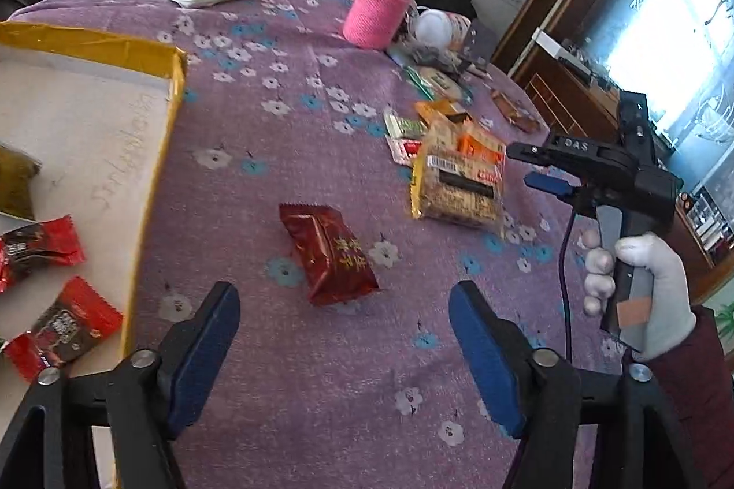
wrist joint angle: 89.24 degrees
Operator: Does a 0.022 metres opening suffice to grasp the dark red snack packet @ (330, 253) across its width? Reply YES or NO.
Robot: NO
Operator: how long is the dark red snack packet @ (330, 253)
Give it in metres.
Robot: 0.067 metres or so.
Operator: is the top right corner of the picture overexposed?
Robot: yes, it's bright and washed out
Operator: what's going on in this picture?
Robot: a gripper's two jaws are over a purple flowered cloth with wrapped snacks on it, next to a yellow-edged tray, while a gloved hand holds another gripper device on the right.
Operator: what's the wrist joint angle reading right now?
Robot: the wrist joint angle is 89.24 degrees.
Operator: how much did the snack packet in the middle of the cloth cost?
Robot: can't tell from the photo
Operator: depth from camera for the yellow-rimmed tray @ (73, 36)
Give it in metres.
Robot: Maybe 0.225 metres.
